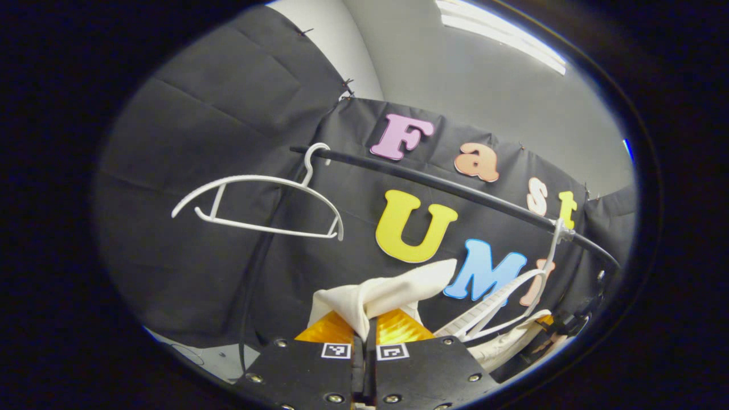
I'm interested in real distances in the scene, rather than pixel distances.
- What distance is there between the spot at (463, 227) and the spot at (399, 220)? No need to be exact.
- 294 millimetres
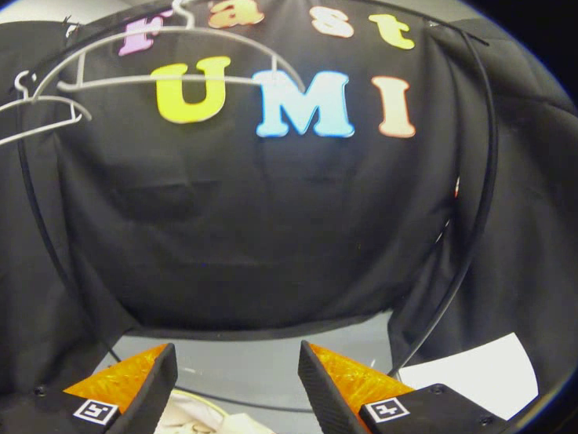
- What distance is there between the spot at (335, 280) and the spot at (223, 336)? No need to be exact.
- 621 millimetres
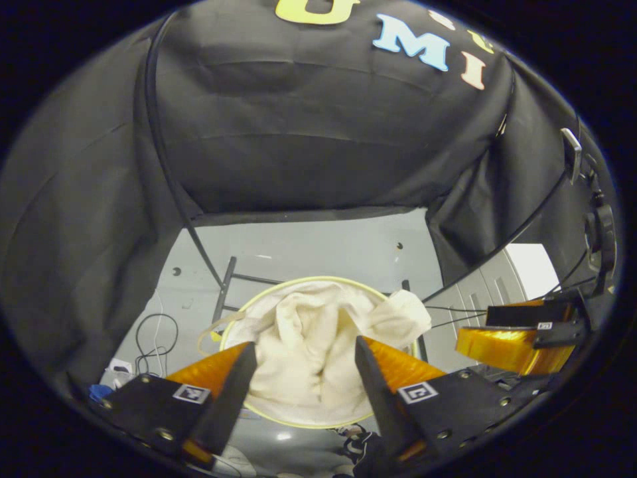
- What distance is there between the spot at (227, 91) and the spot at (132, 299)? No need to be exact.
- 914 millimetres
